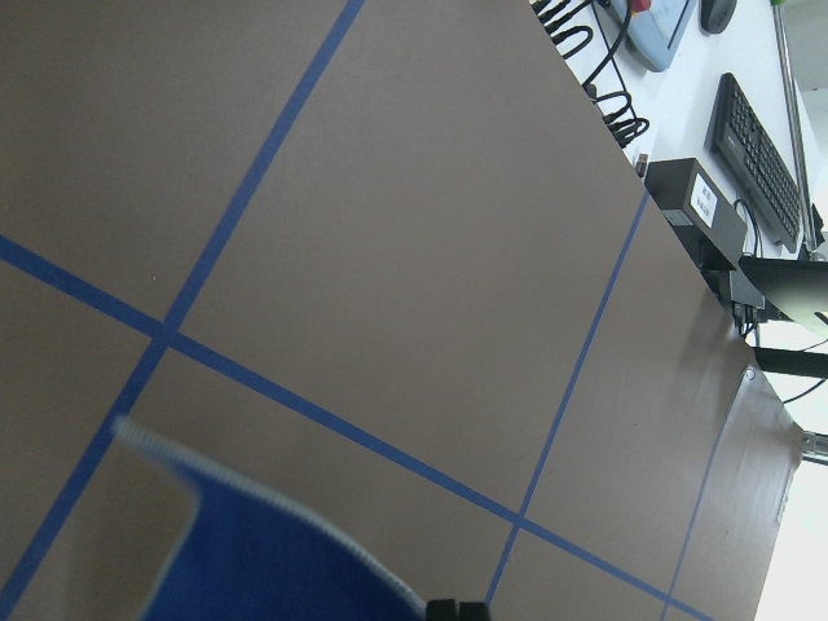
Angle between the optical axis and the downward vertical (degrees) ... 42
